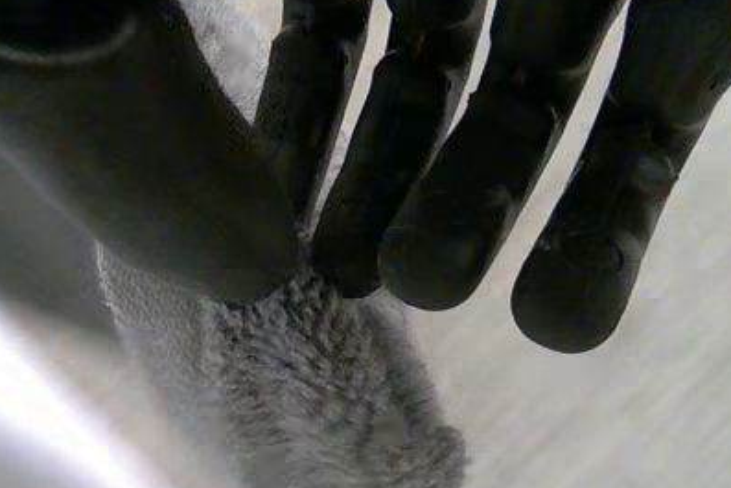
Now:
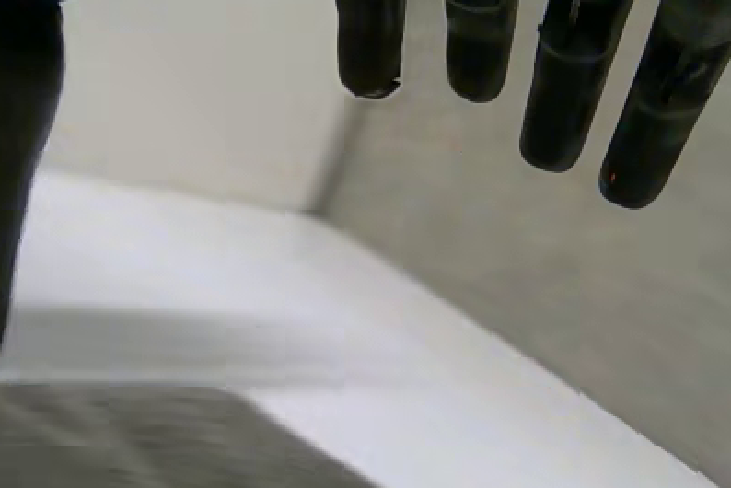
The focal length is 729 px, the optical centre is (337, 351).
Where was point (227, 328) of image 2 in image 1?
out of view
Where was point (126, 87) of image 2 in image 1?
out of view
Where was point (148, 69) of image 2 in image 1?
out of view
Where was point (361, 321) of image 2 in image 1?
out of view
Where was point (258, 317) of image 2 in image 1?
out of view
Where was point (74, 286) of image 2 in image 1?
out of view
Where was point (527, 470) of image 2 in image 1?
out of view
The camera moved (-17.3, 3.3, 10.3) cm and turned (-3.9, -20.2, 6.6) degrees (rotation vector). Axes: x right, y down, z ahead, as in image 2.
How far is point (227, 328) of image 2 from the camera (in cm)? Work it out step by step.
In image 1: out of view, so can't triangulate
Depth ≈ 51.3 cm
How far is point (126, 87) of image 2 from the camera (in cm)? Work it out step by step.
In image 1: out of view, so can't triangulate
Depth ≈ 72.6 cm
